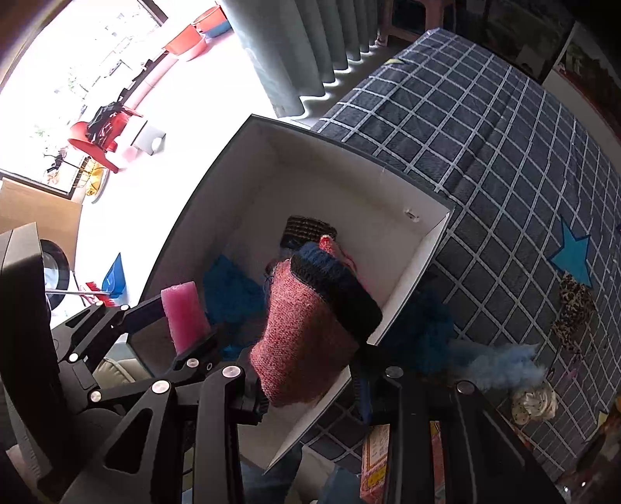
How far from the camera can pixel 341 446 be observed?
0.754 ft

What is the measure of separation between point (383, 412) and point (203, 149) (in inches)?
49.64

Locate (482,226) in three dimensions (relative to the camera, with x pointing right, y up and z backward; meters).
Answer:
(0.200, 0.045, -0.229)

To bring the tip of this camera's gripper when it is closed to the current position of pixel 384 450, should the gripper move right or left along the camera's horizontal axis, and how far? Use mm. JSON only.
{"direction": "right", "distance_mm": 49}

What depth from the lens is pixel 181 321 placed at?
13.0 centimetres

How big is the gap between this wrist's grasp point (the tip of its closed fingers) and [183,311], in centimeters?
8.2

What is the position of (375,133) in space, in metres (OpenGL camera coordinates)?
(0.080, 0.168, -0.265)

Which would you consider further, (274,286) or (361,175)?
(361,175)

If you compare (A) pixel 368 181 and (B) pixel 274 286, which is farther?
(A) pixel 368 181

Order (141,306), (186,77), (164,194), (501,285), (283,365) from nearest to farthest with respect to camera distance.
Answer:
(283,365) < (141,306) < (501,285) < (164,194) < (186,77)

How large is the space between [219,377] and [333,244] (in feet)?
0.24

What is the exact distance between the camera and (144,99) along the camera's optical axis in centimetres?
125.6

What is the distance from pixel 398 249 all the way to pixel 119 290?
4.647ft

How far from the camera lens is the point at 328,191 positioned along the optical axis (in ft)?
0.87

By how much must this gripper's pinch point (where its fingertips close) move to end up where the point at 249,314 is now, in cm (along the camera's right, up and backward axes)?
(-6.9, -1.6, -11.8)

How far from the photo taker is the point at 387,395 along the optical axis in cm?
7.2

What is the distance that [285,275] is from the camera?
9.8cm

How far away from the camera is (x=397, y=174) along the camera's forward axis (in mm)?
163

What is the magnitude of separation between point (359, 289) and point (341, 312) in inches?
0.44

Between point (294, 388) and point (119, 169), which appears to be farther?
point (119, 169)

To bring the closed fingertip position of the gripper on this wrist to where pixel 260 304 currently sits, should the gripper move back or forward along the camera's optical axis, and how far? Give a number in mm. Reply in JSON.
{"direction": "forward", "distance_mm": 121}

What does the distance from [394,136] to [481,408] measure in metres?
0.30

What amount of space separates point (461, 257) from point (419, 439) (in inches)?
9.38

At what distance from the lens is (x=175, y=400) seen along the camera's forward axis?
0.06m

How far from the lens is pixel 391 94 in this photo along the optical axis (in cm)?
26.3

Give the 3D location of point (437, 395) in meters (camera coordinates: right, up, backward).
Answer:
(0.044, -0.046, -0.068)

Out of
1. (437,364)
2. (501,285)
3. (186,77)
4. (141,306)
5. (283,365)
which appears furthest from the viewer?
(186,77)
